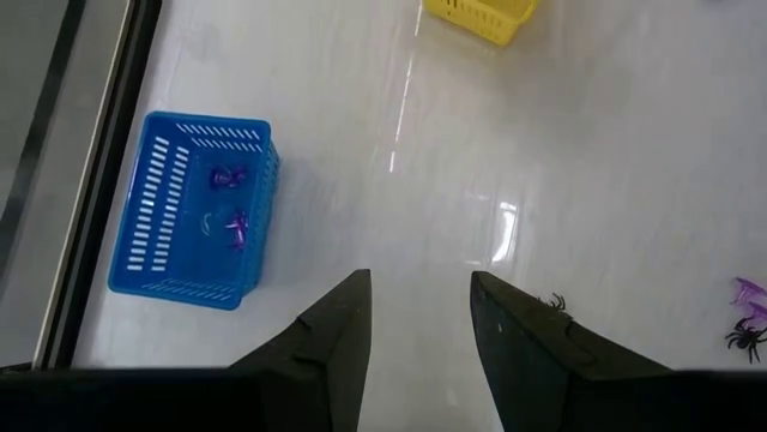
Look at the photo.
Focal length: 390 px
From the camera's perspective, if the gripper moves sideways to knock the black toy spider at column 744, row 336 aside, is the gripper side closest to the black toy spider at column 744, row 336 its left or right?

right

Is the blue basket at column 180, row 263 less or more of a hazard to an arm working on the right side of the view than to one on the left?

less

